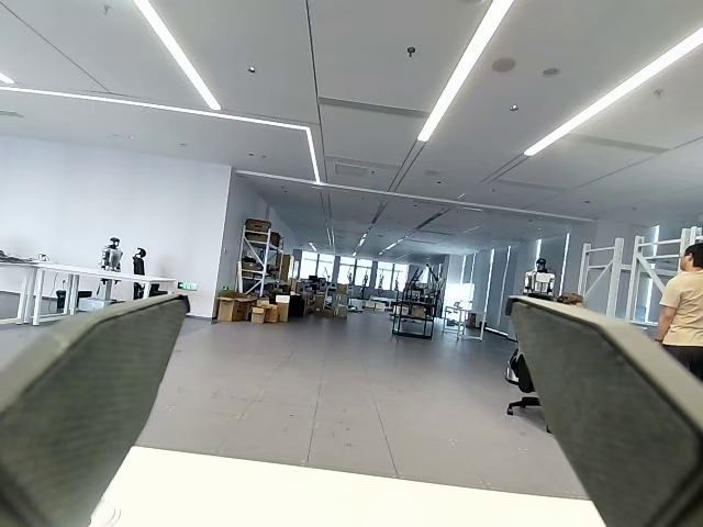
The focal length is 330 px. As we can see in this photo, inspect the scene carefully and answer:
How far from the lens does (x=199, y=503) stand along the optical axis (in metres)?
0.36

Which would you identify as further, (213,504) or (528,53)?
(528,53)

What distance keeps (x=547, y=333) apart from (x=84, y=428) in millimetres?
91

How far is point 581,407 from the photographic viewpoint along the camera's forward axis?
0.209ft

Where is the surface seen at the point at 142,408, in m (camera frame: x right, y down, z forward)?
(-0.046, 0.028, 0.074)

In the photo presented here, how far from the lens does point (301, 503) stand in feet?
1.24

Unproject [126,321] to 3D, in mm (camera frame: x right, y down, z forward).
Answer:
(-44, 8, 65)

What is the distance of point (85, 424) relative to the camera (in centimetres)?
5.6

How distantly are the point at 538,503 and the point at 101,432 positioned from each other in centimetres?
52.4

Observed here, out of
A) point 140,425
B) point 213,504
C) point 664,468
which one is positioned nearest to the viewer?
point 664,468

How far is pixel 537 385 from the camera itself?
0.260 ft

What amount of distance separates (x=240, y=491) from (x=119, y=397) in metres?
0.40

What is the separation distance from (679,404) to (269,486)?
44.4 centimetres

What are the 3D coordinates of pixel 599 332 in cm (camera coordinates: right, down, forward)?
(4.4, 0.9, 5.9)

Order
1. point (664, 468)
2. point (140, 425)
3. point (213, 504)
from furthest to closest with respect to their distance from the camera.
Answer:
point (213, 504)
point (140, 425)
point (664, 468)

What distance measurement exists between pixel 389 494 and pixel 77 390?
0.44 metres

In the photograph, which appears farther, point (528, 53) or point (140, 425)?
point (528, 53)

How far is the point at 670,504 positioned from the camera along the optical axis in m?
0.04

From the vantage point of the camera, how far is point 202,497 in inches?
14.50

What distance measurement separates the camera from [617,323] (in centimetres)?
6.0

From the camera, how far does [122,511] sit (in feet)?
1.10

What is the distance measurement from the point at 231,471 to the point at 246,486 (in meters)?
0.04

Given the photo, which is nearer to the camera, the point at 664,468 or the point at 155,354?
the point at 664,468
